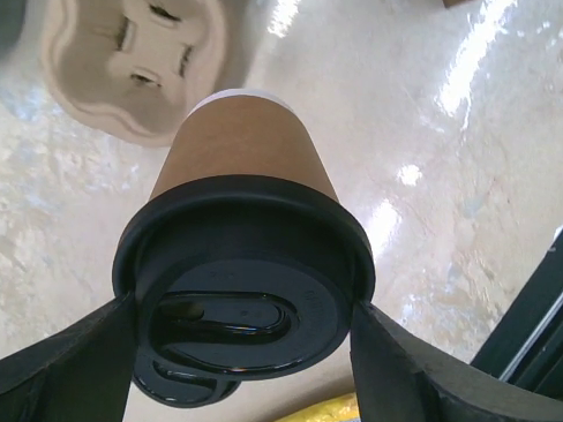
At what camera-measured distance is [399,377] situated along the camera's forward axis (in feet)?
0.287

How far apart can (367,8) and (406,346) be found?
26.7cm

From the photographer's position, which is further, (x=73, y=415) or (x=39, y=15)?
(x=39, y=15)

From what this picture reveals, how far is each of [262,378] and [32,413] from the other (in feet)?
0.341

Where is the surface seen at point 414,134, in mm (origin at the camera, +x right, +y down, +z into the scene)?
(96, -55, 329)

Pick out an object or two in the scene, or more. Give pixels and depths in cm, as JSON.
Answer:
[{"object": "takeout coffee cup", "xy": [244, 158], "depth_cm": 14.6}]

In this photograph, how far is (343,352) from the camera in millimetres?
395

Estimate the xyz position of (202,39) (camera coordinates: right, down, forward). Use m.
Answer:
(-0.047, -0.102, 0.270)

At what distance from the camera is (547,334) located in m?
0.371

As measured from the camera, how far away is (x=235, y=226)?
0.126 metres

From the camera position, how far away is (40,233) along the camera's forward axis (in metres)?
0.385

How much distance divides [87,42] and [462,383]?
28.0cm

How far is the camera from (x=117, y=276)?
0.143m

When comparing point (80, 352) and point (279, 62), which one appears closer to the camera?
point (80, 352)

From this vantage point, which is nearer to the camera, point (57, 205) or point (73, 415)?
point (73, 415)

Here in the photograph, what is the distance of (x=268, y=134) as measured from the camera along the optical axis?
16.6 cm

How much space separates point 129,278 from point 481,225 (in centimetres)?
28.5

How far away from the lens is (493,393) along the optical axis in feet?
0.239
